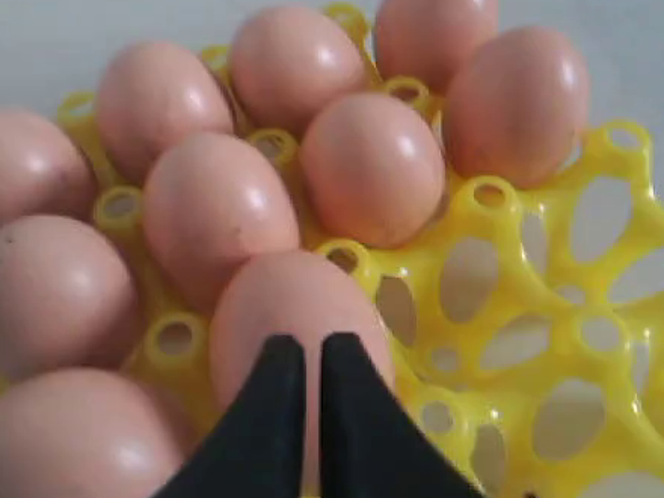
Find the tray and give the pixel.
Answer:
(648, 284)

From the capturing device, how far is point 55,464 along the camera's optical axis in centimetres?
15.8

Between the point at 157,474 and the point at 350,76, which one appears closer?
the point at 157,474

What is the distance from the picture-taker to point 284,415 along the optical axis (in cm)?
9.1

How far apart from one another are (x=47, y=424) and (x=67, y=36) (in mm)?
215

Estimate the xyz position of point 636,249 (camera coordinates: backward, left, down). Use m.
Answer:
(-0.234, -0.094, 0.000)

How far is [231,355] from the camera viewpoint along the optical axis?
0.172 meters

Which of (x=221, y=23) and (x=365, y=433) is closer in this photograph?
(x=365, y=433)

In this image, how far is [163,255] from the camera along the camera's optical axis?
7.81 inches

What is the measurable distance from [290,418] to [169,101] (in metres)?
0.150

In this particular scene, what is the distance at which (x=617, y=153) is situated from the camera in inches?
8.76

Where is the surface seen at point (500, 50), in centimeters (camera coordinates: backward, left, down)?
(-21.6, -4.9, -5.8)

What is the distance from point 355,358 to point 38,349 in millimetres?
108

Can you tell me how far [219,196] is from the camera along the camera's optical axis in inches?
7.54

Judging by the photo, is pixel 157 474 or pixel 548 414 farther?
pixel 548 414

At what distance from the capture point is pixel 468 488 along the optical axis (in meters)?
0.077

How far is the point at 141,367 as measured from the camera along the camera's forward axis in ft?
0.620

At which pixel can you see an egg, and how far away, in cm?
[279, 302], 17.1 cm

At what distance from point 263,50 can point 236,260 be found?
7.3 cm
